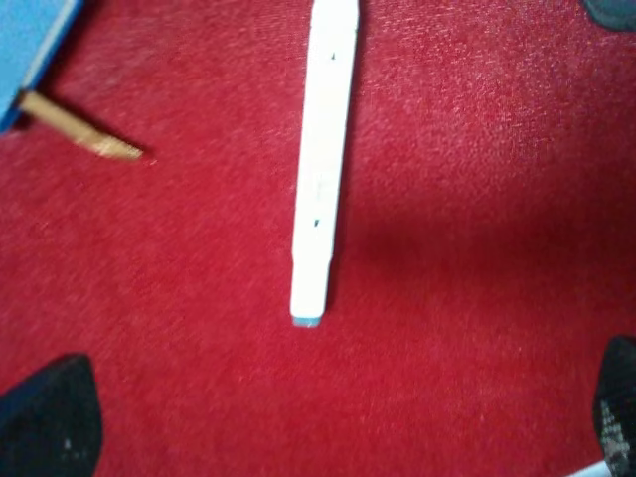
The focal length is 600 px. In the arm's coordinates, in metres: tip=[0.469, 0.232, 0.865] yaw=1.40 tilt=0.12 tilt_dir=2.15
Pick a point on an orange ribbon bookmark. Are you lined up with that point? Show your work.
Orange ribbon bookmark: pixel (84, 134)
Where the gripper would land: (304, 221)
Gap right in the image: about -0.079 m
Gap up in the image: about 0.035 m
Image right, in the arm's axes = (cos(yaw), sin(yaw)) = (cos(1.40), sin(1.40)) = (0.170, 0.985)
Image up, in the arm's axes = (-sin(yaw), cos(yaw)) = (-0.985, 0.170)
Move = gap right * image right + gap up * image up = -0.079 * (0.170, 0.985) + 0.035 * (-0.985, 0.170) = (-0.048, -0.072) m
Target = tip + move = (0.469, 0.232) + (-0.048, -0.072) = (0.421, 0.160) m
Length of the move = sqrt((-0.048)^2 + (-0.072)^2) = 0.087 m
Lined up (within 0.02 m)? 0.087 >= 0.02, so no
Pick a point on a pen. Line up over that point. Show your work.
Pen: pixel (320, 160)
Where the gripper would land: (304, 221)
Gap right in the image: about 0.006 m
Gap up in the image: about 0.023 m
Image right, in the arm's axes = (cos(yaw), sin(yaw)) = (cos(1.40), sin(1.40)) = (0.170, 0.985)
Image up, in the arm's axes = (-sin(yaw), cos(yaw)) = (-0.985, 0.170)
Move = gap right * image right + gap up * image up = 0.006 * (0.170, 0.985) + 0.023 * (-0.985, 0.170) = (-0.022, 0.010) m
Target = tip + move = (0.469, 0.232) + (-0.022, 0.010) = (0.447, 0.242) m
Length of the move = sqrt((-0.022)^2 + 0.010^2) = 0.024 m
Already lined up (within 0.02 m)? 0.024 >= 0.02, so no
